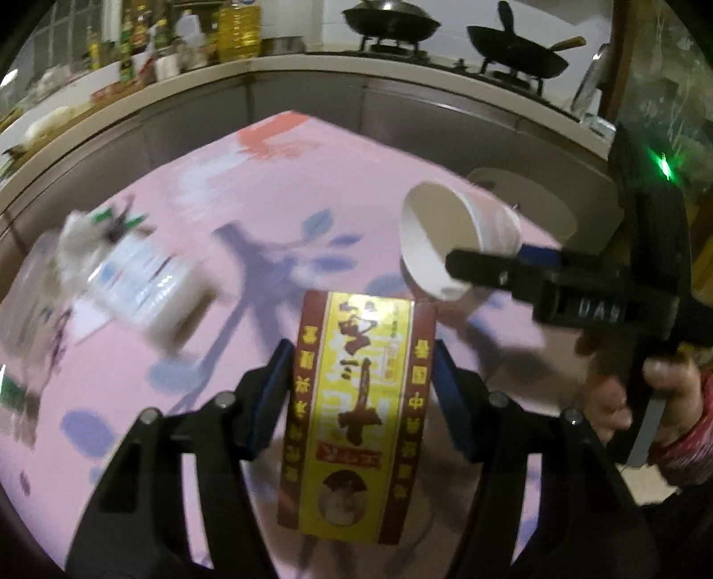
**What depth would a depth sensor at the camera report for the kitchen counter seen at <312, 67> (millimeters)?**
Around 542 millimetres

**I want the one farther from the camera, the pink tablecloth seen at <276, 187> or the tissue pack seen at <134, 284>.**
The pink tablecloth

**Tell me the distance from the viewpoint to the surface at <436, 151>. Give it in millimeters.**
Around 600 millimetres

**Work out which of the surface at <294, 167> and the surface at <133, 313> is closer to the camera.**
The surface at <133, 313>

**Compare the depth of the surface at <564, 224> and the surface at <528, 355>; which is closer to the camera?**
The surface at <528, 355>

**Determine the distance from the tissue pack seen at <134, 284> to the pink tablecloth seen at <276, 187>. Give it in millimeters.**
Around 188 millimetres

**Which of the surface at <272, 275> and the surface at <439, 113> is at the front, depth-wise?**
The surface at <272, 275>

